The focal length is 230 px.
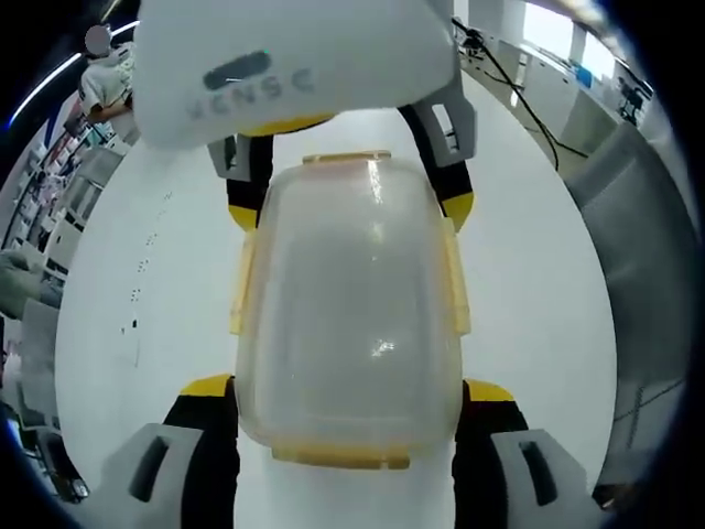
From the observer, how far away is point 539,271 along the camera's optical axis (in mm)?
166

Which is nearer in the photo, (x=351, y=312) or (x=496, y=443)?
(x=496, y=443)

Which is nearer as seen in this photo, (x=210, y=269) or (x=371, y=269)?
(x=371, y=269)

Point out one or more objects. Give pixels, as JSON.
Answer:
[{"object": "clear rounded plastic food container", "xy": [347, 309]}, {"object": "white desk", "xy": [143, 276]}]

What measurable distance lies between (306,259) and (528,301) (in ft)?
0.61

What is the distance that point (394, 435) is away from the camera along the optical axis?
0.272 ft

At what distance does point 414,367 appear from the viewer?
94 millimetres

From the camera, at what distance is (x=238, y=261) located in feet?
0.69

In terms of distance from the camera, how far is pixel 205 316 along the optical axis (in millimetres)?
190

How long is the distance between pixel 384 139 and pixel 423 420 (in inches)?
11.36

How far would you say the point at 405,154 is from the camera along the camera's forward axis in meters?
0.24

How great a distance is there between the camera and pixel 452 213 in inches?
4.92

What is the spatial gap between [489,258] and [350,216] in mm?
136

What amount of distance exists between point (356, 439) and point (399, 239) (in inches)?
3.89

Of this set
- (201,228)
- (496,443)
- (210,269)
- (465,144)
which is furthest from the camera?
(201,228)

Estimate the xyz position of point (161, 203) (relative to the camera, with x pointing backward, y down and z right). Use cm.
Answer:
(-28.0, -11.5, -30.8)

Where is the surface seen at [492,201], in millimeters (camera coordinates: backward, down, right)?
(-202, -75, 152)

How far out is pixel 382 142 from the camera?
25.2 centimetres
